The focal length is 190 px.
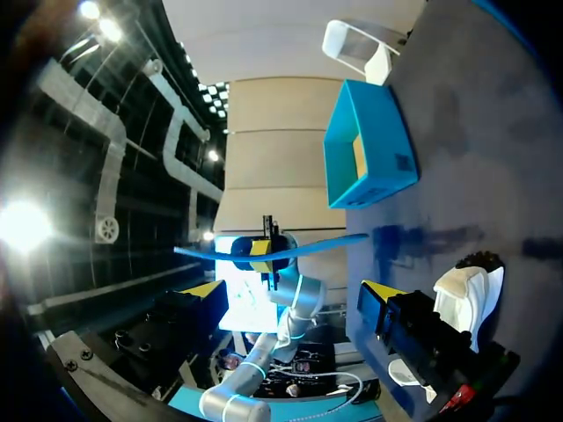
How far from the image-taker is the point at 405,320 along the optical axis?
62 mm

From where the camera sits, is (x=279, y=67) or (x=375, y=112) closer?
(x=375, y=112)

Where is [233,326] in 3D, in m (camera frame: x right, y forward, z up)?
(-0.637, 1.631, -1.164)

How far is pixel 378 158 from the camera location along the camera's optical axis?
351mm

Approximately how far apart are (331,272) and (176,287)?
4.649m

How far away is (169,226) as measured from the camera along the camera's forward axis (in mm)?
4169

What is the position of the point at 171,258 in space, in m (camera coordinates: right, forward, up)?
(-3.363, 4.176, -1.144)

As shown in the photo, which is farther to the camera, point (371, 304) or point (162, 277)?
point (162, 277)

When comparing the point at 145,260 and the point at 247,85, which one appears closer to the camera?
the point at 247,85

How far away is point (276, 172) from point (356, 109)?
2034mm

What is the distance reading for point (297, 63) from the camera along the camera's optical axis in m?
1.286

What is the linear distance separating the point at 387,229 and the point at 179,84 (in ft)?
17.951

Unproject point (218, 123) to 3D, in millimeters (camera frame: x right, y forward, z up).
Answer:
(-2397, 5017, 2951)

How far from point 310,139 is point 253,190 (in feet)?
3.369

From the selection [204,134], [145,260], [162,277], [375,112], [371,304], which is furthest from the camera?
[204,134]

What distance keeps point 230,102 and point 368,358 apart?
296.4 centimetres

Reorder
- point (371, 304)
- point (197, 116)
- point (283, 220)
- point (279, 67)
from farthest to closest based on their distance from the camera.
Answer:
point (197, 116)
point (283, 220)
point (279, 67)
point (371, 304)

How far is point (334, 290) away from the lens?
209.8 cm

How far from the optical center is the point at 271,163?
233.8cm

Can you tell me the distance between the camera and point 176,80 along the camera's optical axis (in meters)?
3.005

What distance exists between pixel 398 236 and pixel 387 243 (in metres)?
0.062

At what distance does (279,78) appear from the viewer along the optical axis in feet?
6.763

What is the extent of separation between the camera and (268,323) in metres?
1.686
